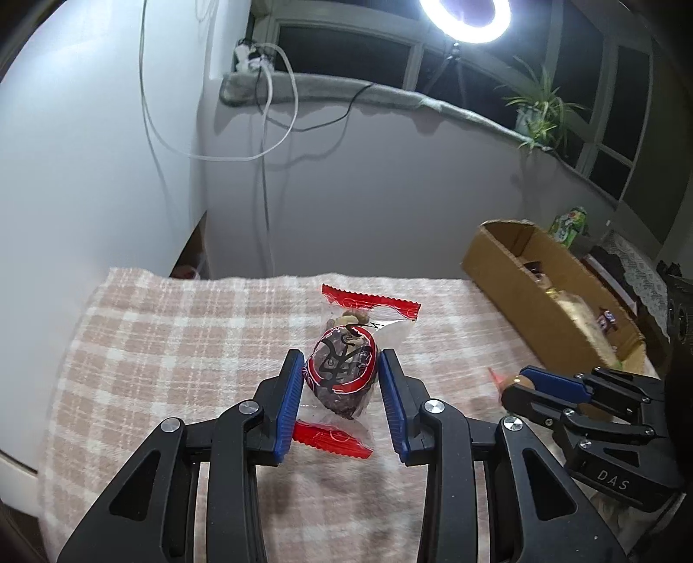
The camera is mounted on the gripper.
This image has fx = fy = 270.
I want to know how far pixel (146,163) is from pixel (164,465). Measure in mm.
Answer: 374 mm
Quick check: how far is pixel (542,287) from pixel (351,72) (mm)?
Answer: 773 mm
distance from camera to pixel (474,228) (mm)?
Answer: 699 mm
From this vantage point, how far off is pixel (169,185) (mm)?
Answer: 346 mm
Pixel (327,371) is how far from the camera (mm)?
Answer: 111 mm
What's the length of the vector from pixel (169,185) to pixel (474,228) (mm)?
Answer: 756 mm
